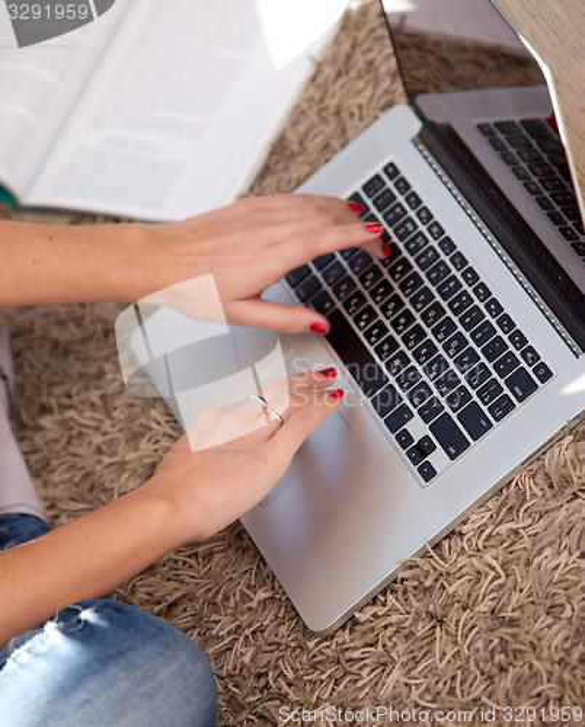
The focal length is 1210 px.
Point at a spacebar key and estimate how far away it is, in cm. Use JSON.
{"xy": [355, 355], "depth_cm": 94.4}
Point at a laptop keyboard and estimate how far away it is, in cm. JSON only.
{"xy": [419, 330], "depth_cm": 92.0}
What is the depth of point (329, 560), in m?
0.897
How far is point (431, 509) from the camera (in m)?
0.883
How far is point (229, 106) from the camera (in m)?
1.121
